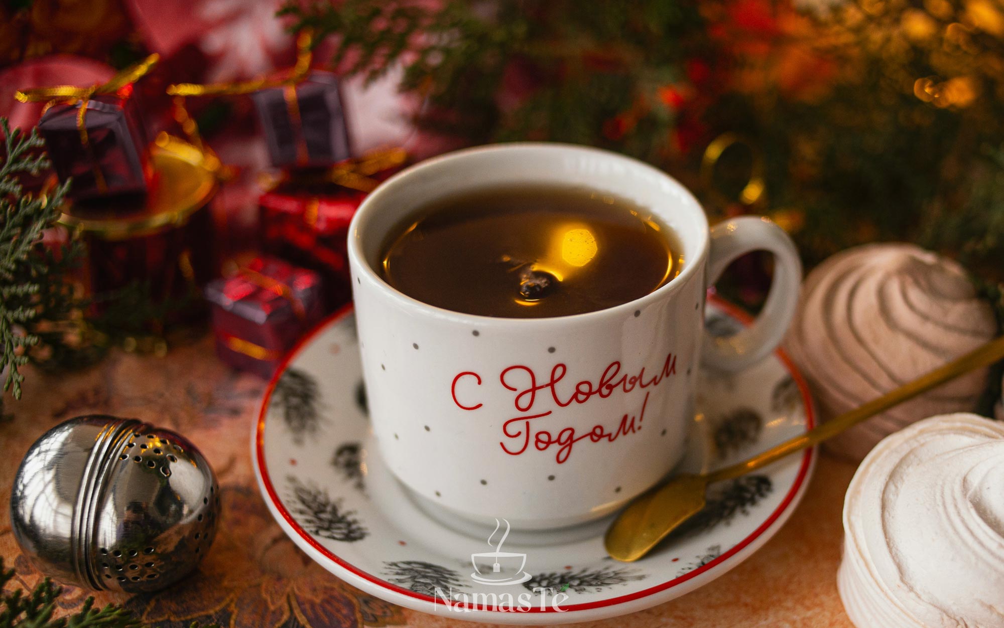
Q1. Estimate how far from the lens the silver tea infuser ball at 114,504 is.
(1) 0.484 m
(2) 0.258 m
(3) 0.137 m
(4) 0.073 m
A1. (2) 0.258 m

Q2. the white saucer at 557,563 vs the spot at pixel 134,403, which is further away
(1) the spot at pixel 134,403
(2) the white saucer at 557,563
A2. (1) the spot at pixel 134,403

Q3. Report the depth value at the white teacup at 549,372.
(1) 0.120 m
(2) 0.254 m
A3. (2) 0.254 m

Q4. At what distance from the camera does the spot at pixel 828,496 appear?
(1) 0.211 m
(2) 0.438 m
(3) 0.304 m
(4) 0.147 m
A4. (3) 0.304 m

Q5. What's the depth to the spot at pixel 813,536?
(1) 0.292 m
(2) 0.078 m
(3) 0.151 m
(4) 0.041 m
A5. (1) 0.292 m

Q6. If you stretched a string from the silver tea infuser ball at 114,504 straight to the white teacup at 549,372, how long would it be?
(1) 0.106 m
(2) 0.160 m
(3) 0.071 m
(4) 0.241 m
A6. (1) 0.106 m

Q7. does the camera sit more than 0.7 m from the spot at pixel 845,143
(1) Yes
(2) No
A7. (2) No

